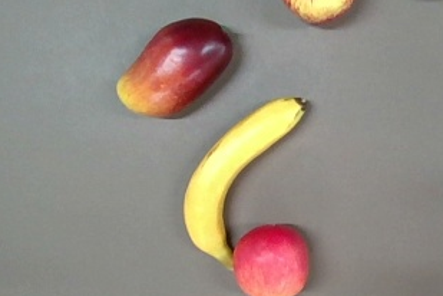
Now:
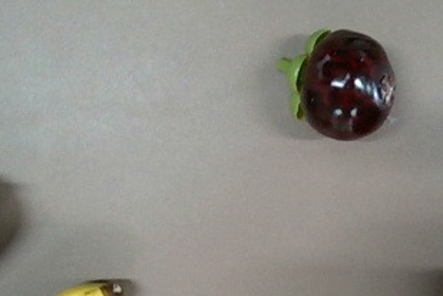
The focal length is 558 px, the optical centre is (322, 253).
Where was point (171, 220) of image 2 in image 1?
[337, 58]
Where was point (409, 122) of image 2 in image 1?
out of view
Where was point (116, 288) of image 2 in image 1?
[302, 101]
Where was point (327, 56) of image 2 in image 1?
out of view
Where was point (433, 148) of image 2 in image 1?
out of view
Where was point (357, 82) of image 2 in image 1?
out of view
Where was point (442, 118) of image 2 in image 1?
out of view
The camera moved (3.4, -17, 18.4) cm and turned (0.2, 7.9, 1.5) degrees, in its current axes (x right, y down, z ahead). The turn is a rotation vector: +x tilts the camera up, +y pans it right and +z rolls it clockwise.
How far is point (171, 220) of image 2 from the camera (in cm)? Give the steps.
Match in image 1: (337, 58)
Lens distortion: small
Without the rotation = (337, 58) rotated by (-0.2, -7.9, -1.5) degrees = (255, 60)
Parallax in y = 60 - 220 = -160 px
Pixels from centre = 60 - 253 = -193 px
Depth = (focal length * move down - pixels from centre * move ahead) / parallax = (558 * (-17) - (-193) * 18.4) / (-160) = (-9486 - (-3551.2)) / (-160) = -5934.8 / (-160) = 37.1 cm
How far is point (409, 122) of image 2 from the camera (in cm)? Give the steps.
Match in image 1: out of view, so can't triangulate
Depth by eye ~ 36.4 cm
